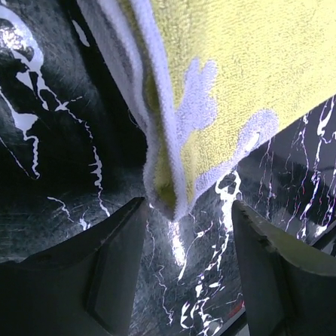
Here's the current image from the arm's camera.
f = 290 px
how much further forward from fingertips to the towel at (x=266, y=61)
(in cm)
Still 6.4 cm.
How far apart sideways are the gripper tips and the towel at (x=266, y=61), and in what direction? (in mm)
42 mm to the right to line up with the towel at (x=266, y=61).
